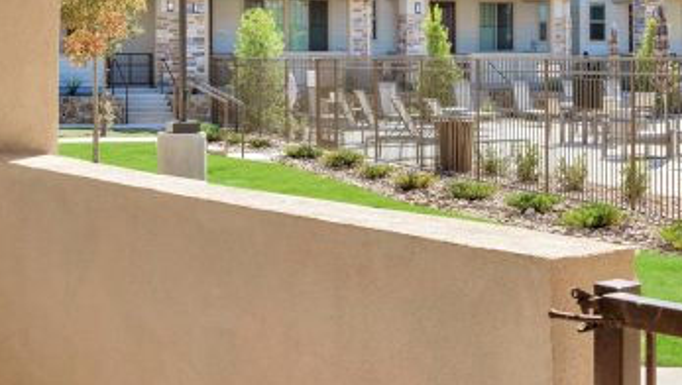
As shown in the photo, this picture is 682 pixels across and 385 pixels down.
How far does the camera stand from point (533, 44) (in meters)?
37.1

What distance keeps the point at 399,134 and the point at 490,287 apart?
1991cm

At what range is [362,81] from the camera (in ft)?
93.7

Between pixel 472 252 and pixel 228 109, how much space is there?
2559 cm

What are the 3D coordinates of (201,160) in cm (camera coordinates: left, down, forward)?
(137, -32, 1330)

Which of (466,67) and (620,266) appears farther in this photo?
(466,67)

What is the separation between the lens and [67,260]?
4915mm

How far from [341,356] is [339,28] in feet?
105

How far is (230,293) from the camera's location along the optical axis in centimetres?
382

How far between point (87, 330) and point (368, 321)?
1843 millimetres

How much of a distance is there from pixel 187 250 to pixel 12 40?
2.14m

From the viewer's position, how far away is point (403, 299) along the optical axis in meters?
3.07

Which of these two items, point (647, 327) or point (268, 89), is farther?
point (268, 89)

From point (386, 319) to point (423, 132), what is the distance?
55.9 feet

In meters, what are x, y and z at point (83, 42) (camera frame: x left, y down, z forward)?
(3.95, -2.31, 20.90)

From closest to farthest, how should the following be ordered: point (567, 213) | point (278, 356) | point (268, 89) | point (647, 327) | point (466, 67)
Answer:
point (647, 327) → point (278, 356) → point (567, 213) → point (268, 89) → point (466, 67)

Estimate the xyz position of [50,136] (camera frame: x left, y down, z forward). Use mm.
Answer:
(1271, -245, 5947)

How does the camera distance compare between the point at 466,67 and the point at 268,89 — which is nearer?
the point at 268,89

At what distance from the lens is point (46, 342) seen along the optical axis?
5136mm

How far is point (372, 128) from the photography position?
22997 millimetres

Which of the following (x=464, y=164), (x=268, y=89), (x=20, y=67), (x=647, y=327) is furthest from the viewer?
(x=268, y=89)

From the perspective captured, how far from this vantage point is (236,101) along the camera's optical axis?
80.9ft

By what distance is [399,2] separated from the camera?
115 ft
